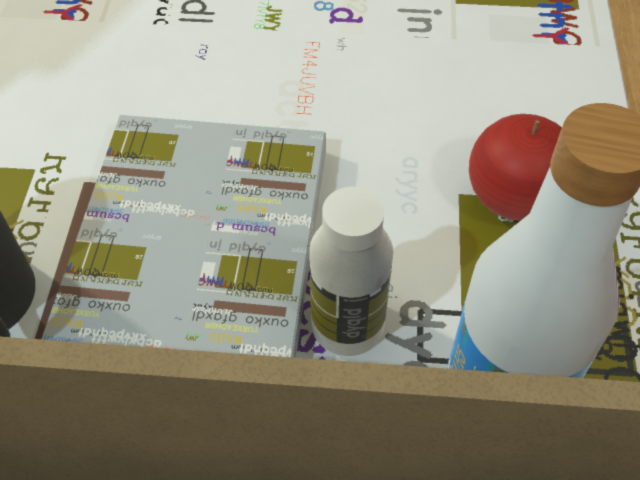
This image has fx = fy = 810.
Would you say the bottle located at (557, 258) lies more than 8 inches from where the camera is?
Yes

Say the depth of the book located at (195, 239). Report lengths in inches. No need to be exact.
Close to 19 inches.

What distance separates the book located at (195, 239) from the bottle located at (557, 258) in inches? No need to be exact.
About 10 inches apart.

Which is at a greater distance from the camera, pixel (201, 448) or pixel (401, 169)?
Farther: pixel (401, 169)

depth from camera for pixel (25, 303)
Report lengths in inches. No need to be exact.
19 inches.

